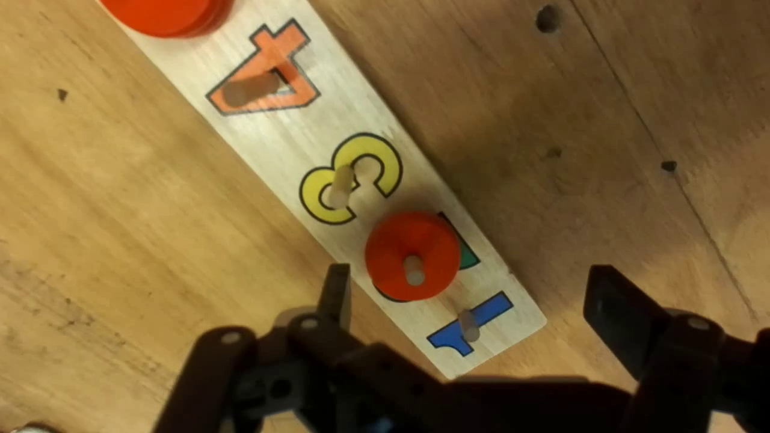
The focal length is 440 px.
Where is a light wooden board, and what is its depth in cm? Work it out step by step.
Pixel: (289, 141)
Edges: (280, 200), (385, 104)
Apparent size = √((385 - 280)² + (200 - 104)²) = 142 px
Physical size ≈ 5.7 cm
Depth = focal length × physical size / apparent size = 440 × 5.7 / 142 = 17.7 cm
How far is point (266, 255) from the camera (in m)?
0.190
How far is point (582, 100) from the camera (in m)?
0.167
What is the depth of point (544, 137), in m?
0.173
